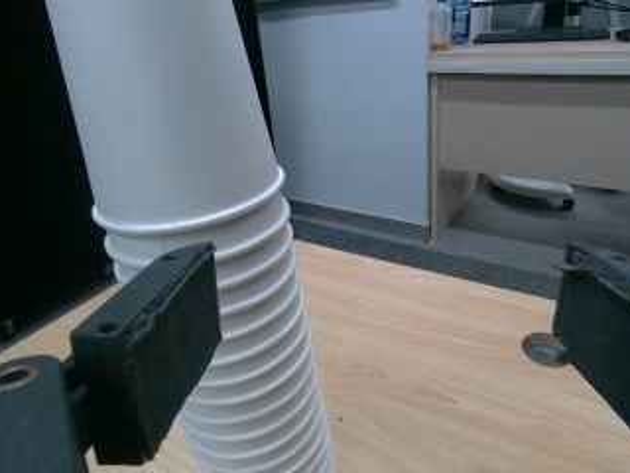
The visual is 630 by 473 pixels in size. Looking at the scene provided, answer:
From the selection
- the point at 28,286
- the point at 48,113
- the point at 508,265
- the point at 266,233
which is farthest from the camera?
the point at 508,265

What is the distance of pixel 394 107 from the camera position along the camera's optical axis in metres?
1.587

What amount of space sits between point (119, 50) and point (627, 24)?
2.029 metres

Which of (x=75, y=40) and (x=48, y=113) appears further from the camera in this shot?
(x=48, y=113)

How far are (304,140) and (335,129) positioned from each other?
18.8cm

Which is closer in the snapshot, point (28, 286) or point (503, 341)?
point (503, 341)

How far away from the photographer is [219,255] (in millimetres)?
182

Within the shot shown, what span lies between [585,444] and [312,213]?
182.7 cm

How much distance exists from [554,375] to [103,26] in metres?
0.429

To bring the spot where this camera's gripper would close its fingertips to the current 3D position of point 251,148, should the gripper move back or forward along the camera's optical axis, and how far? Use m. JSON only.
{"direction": "forward", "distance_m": 0.075}

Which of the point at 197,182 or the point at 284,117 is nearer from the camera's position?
the point at 197,182

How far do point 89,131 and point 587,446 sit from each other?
39.7cm

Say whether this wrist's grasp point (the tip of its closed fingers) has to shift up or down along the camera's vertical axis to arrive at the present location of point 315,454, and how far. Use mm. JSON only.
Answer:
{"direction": "down", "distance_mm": 127}

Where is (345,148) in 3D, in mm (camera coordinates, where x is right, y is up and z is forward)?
(133, 371, 1808)

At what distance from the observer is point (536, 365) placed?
0.399 meters

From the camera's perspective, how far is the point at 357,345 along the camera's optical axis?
1.499ft

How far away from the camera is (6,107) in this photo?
120.0cm

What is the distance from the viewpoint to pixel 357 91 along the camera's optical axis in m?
1.647

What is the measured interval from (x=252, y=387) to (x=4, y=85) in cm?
132.2

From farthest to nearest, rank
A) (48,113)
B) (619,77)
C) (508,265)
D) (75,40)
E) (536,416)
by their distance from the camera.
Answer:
(508,265) > (48,113) > (619,77) > (536,416) > (75,40)

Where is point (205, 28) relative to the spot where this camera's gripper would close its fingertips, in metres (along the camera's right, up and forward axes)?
(-0.059, 0.086, 0.055)

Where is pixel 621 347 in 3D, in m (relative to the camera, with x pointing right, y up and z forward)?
(0.055, -0.020, 0.072)

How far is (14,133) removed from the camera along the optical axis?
48.45 inches

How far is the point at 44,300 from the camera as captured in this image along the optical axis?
1.441 m

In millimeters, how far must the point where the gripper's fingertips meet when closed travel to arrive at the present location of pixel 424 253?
1634

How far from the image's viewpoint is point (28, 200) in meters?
1.308

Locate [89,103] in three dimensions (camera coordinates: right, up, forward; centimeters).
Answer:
(-8.4, 5.0, 16.7)
